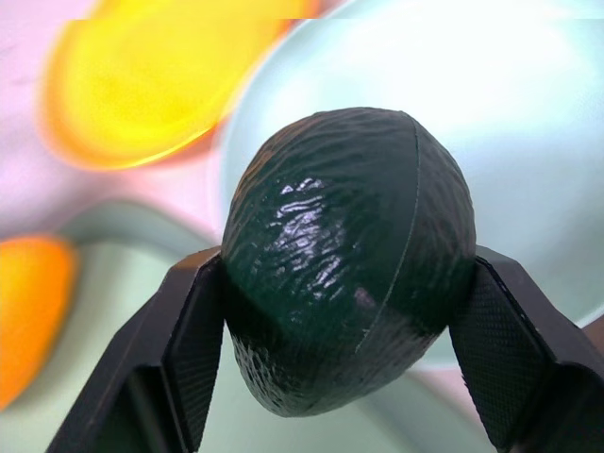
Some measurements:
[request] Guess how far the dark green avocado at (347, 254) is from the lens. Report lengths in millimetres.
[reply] About 68 mm.
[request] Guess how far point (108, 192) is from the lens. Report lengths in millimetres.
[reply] About 240 mm.
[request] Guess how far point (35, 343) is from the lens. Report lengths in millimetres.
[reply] About 181 mm.
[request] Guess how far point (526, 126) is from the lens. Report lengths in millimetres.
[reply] About 165 mm.
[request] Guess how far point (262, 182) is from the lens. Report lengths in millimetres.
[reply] About 79 mm.
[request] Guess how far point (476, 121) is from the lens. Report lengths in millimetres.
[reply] About 176 mm.
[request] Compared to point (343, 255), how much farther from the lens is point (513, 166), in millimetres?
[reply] About 93 mm.
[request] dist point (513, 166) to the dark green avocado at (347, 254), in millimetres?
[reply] About 130 mm.
